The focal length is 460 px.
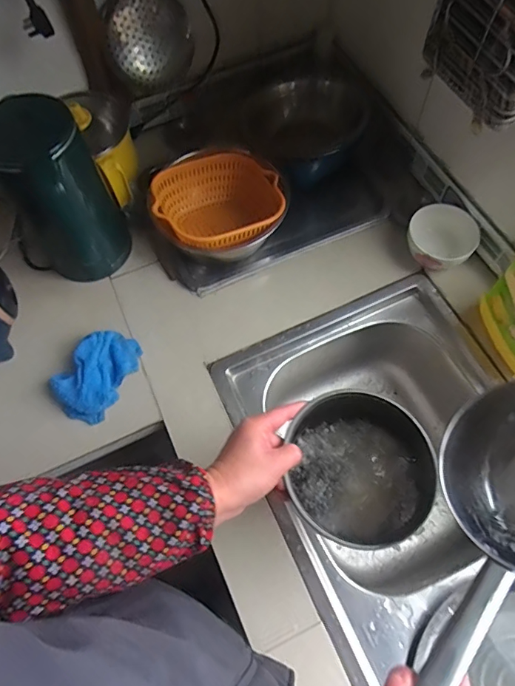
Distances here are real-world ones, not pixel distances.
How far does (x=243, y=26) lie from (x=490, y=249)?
0.58 meters

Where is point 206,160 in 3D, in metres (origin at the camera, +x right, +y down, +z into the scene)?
(-0.088, -0.312, 0.782)

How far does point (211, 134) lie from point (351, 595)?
865mm

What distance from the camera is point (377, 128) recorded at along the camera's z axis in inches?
31.60

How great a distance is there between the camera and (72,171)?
2.235 ft

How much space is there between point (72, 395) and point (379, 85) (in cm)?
74.9

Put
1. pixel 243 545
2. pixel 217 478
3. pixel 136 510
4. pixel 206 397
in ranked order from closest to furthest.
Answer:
pixel 136 510 < pixel 217 478 < pixel 243 545 < pixel 206 397

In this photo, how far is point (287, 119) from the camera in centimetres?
85.1

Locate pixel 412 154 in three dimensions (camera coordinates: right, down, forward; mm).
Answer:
(280, -341, 824)

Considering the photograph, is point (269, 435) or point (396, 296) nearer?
point (269, 435)

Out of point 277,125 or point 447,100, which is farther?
point 277,125

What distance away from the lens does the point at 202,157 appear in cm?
78.0

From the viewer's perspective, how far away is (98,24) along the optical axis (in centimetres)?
71.6

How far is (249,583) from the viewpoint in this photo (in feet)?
1.90

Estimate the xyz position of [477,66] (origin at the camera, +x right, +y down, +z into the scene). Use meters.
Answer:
(0.244, -0.307, 0.506)

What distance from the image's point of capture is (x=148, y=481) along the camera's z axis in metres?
0.40

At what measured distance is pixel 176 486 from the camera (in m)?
0.40

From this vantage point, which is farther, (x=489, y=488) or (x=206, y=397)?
(x=206, y=397)

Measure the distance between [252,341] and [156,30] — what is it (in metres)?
0.52

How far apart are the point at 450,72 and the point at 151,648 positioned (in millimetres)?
649

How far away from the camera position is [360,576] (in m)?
0.74

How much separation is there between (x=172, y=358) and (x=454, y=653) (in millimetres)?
510

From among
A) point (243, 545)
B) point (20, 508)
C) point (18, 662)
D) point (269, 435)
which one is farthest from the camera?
point (243, 545)
